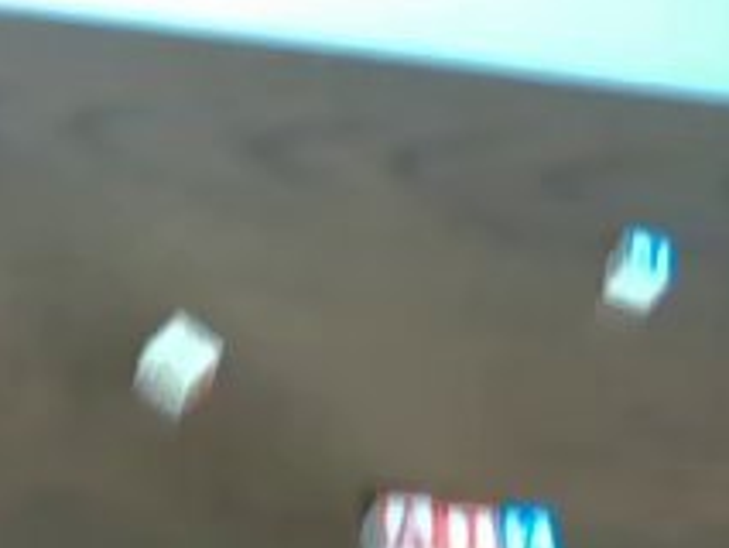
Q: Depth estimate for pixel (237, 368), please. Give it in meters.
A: Looks like 0.596m.
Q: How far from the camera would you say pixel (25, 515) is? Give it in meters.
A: Roughly 0.508m.
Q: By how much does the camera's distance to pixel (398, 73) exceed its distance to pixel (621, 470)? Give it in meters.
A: That's about 0.155m.
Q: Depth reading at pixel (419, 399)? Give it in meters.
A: 0.618m from the camera.
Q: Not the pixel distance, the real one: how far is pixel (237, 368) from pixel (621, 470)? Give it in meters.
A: Around 0.219m.
